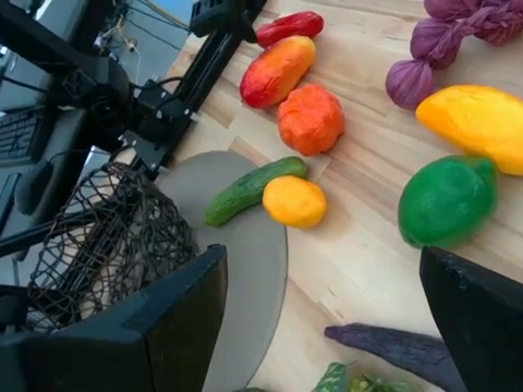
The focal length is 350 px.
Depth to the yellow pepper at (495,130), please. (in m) 0.269 m.
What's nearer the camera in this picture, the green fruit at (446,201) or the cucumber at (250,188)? The green fruit.
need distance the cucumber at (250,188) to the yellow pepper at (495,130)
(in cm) 26.6 cm.
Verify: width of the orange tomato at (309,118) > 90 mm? No.
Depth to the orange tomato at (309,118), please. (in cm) 37.6 cm.
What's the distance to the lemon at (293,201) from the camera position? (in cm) 36.2 cm.
